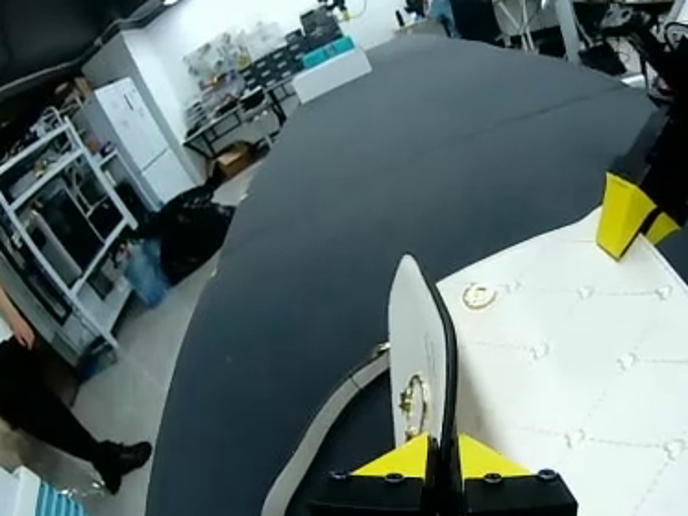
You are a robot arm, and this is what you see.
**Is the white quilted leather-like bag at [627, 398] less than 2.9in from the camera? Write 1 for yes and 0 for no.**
0

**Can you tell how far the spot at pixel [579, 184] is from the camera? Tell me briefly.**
Approximately 12.2in.

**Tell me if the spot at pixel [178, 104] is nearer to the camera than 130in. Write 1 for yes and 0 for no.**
0

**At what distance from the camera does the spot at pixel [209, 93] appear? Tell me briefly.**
About 197.8in.

